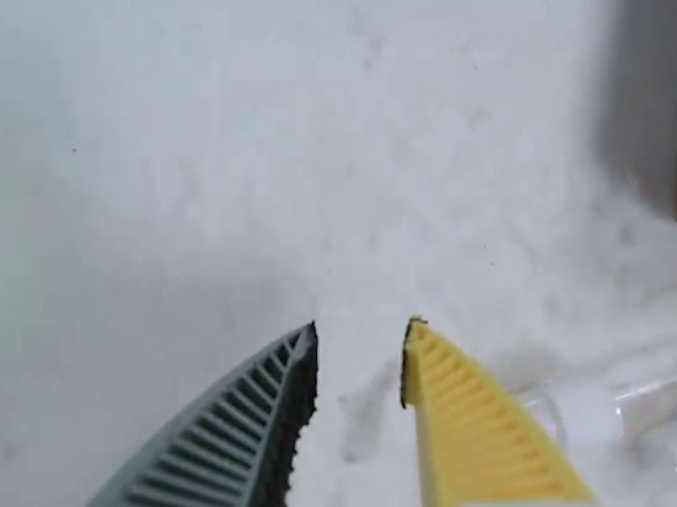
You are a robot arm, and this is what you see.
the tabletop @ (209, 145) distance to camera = 8.0 inches
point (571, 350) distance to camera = 7.0 inches
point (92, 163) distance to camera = 8.1 inches
